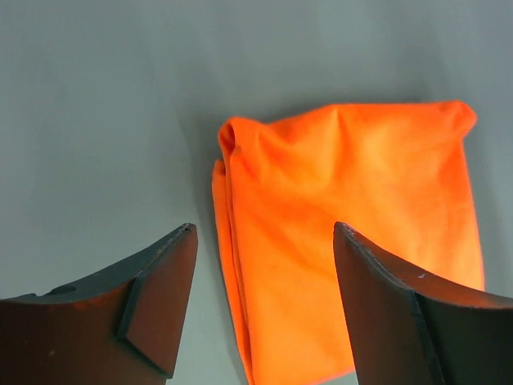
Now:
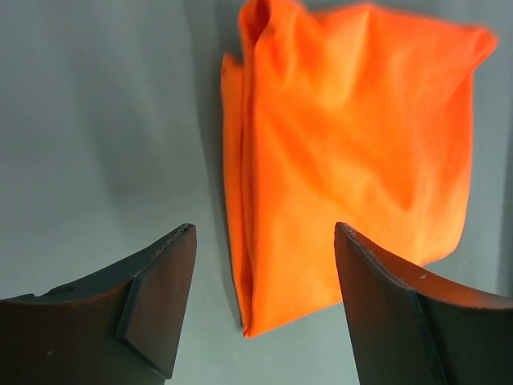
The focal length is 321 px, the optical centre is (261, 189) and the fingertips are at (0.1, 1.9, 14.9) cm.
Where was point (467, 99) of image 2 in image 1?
[461, 167]
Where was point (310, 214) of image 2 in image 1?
[301, 288]
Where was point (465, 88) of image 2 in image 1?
[457, 157]
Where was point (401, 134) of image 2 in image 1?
[387, 209]
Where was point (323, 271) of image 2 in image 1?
[322, 340]
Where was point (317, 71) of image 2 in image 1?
[292, 168]
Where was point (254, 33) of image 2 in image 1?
[230, 149]
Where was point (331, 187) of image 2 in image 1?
[318, 264]
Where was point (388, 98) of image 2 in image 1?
[369, 179]
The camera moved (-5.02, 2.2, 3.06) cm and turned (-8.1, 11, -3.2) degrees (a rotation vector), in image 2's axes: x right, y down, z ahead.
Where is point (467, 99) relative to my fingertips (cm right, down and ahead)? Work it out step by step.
In image 1: (461, 167)
Lens distortion: small
Without the rotation = (461, 167) rotated by (8.1, -11, 3.2) degrees = (388, 134)
Shift in x = 388 - 467 = -79 px
Pixels from centre = 388 - 261 = 127 px
Depth = (focal length × move right - pixels from centre × move ahead) / shift = (321 × (-5.02) - 127 × 3.06) / (-79) = (-1611.42 - 388.62) / (-79) = -2000.04 / (-79) = 25.3 cm
Right of the camera ≈ 16.5 cm
Down from the camera ≈ -7.2 cm
From the fingertips = (right, down, depth) - fingertips = (16.5, -7.2, 25.3) - (0.1, 1.9, 14.9) = (16.4, -9.1, 10.4) cm
Between the fingers? no
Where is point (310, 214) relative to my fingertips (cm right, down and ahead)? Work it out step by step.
In image 1: (301, 288)
Lens distortion: small
Without the rotation = (301, 288) rotated by (8.1, -11, 3.2) degrees = (235, 240)
Shift in x = 235 - 310 = -75 px
Pixels from centre = 235 - 261 = -26 px
Depth = (focal length × move right - pixels from centre × move ahead) / shift = (321 × (-5.02) - (-26) × 3.06) / (-75) = (-1611.42 - (-79.56)) / (-75) = -1531.86 / (-75) = 20.4 cm
Right of the camera = (x - centre x) × depth / focal length = (310 - 261) × 20.4 / 321 = 3.1 cm
Down from the camera = (y - centre y) × depth / focal length = (214 - 189) × 20.4 / 321 = 1.6 cm
From the fingertips = (right, down, depth) - fingertips = (3.1, 1.6, 20.4) - (0.1, 1.9, 14.9) = (3.0, -0.3, 5.5) cm
Between the fingers? no
